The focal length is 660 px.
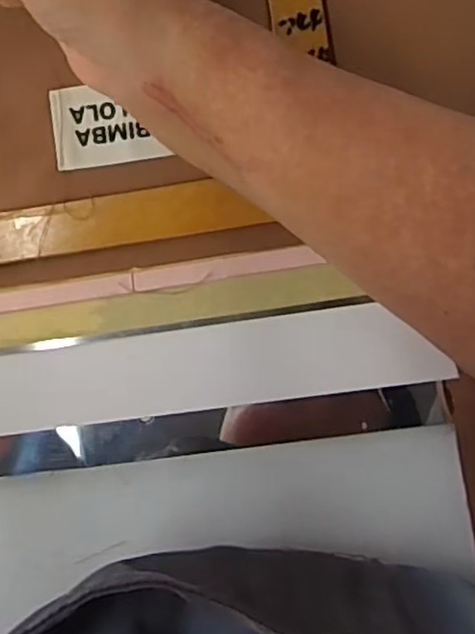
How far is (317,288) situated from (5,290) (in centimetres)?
15.5

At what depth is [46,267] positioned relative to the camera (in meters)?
0.324

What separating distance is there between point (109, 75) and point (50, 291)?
4.63 inches

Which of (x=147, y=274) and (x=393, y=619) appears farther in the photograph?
(x=147, y=274)

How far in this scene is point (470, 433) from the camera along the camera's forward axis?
0.317 m

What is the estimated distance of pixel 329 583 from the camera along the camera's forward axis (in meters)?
0.279

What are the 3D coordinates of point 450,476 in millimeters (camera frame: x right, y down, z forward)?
(106, 79, 341)

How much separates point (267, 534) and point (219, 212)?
0.542ft

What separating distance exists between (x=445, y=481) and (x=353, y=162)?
0.184 metres

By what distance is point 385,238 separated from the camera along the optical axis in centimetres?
24.7

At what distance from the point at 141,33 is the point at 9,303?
0.515 ft

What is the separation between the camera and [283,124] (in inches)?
9.35

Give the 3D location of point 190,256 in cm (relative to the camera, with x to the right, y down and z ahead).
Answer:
(-2.3, -3.0, 32.1)

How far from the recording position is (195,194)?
31.4 cm

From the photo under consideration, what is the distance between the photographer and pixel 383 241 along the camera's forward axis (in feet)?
0.814

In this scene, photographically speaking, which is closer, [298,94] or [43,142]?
[298,94]

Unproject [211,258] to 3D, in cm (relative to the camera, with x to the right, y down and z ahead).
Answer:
(-1.3, -2.9, 31.8)

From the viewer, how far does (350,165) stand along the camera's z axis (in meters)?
0.237

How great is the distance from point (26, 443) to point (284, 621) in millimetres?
188

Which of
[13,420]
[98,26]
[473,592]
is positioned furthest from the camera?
[13,420]

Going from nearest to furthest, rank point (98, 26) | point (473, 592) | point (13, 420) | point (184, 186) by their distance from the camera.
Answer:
point (98, 26)
point (473, 592)
point (184, 186)
point (13, 420)

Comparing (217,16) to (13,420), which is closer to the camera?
(217,16)

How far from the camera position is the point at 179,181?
1.030ft
